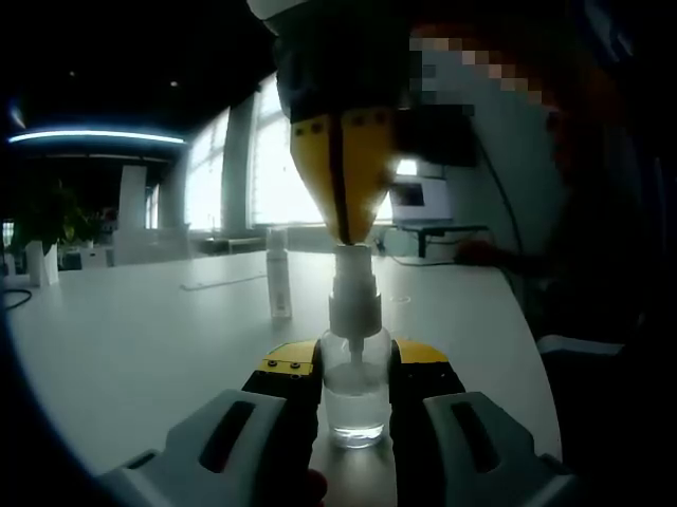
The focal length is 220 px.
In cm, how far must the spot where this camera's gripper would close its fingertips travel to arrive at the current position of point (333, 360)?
4.1

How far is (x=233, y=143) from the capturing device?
2.435 m

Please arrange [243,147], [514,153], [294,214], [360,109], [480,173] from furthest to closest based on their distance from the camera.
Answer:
[243,147] > [294,214] > [480,173] > [514,153] > [360,109]

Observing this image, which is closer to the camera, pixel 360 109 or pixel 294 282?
pixel 360 109

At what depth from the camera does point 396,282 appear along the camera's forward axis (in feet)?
1.565

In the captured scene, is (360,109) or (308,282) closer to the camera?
(360,109)

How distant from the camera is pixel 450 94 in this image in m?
0.924

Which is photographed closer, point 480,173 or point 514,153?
point 514,153

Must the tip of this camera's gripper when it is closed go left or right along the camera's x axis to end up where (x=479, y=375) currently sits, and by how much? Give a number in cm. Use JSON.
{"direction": "right", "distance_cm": 11.2}

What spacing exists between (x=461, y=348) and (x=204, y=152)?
3866 mm

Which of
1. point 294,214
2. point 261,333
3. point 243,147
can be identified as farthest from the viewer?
point 243,147

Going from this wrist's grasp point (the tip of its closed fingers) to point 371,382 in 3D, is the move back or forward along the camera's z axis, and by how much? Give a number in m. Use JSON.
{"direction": "back", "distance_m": 0.044}

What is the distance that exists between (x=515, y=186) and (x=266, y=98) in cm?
258.5

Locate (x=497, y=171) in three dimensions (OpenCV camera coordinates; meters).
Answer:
(0.703, -0.328, 0.781)

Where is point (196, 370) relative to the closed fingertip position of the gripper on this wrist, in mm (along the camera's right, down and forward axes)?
(-122, 58, 22)

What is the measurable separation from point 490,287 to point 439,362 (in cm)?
37.7

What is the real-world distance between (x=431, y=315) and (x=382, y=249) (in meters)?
0.749

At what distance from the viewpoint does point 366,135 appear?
0.074 metres

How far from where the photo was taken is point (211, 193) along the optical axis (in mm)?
2764

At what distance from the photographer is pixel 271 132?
2069mm

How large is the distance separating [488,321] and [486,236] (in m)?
0.794

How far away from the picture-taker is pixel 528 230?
645 millimetres

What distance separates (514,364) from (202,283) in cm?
60.3

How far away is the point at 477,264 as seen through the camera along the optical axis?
24.32 inches

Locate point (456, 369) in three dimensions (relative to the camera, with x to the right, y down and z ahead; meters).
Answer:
(0.096, 0.100, 0.145)

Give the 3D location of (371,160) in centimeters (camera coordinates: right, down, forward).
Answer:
(1.2, -3.0, 7.6)

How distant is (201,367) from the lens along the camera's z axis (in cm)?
15.3
